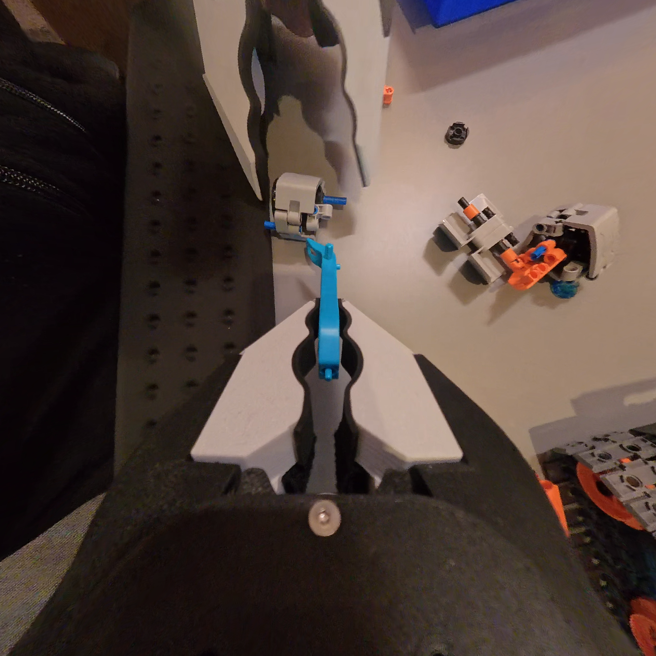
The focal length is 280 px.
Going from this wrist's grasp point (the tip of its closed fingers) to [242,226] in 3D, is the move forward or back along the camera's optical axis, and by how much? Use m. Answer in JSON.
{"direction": "forward", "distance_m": 0.031}

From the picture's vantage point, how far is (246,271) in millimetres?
179

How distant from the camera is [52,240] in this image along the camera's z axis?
0.138m

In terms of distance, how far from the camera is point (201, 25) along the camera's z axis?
131 mm

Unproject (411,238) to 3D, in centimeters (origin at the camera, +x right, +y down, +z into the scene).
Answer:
(6.1, -6.5, 20.0)

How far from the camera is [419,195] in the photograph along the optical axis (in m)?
0.205

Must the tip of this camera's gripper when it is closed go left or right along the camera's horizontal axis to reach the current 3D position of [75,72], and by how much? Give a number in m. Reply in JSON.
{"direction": "left", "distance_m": 0.173}

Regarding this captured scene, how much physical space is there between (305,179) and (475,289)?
137mm

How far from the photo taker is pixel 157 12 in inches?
8.20

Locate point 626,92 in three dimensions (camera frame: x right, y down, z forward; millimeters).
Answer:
(232, -183, 214)

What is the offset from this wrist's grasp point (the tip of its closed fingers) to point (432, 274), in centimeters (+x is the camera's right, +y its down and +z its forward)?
(7.4, -2.3, 4.4)

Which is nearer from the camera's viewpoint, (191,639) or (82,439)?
(191,639)

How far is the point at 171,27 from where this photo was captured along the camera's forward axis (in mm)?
206

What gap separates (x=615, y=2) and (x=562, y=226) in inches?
9.25

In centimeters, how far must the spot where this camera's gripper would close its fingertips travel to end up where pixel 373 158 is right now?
8.8

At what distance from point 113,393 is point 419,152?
27.5 cm

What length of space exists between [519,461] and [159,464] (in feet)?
0.267

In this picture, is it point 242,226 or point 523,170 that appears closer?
point 242,226

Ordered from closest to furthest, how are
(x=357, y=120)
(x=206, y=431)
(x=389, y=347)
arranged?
(x=206, y=431) → (x=389, y=347) → (x=357, y=120)

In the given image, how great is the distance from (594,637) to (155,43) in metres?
0.347

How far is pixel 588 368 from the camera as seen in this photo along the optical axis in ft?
0.604

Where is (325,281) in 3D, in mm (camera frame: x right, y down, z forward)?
(-1, -24, 139)

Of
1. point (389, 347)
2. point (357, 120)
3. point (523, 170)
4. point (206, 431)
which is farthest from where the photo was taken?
point (523, 170)

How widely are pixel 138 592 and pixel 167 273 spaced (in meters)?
0.173

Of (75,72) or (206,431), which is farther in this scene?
(75,72)

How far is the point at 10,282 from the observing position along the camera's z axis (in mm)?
124

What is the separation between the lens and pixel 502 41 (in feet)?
0.733
